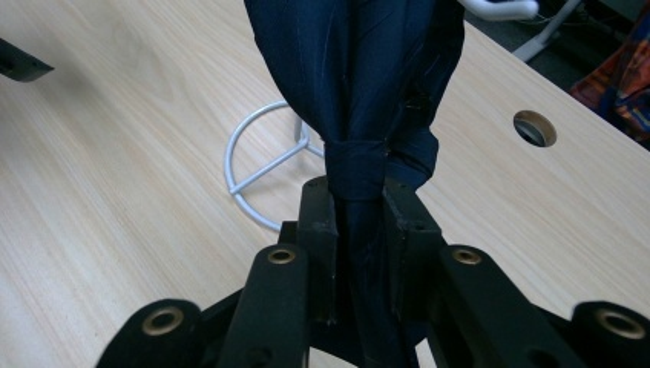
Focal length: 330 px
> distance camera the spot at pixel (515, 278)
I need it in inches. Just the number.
10.8
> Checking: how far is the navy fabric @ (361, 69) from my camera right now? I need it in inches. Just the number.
3.2
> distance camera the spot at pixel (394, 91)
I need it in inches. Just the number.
3.3
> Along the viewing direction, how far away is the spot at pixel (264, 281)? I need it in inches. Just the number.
2.5
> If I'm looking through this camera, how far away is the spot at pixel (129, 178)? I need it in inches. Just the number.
10.5
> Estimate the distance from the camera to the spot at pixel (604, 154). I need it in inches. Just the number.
13.9
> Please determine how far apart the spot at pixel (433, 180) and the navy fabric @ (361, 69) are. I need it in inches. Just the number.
9.6
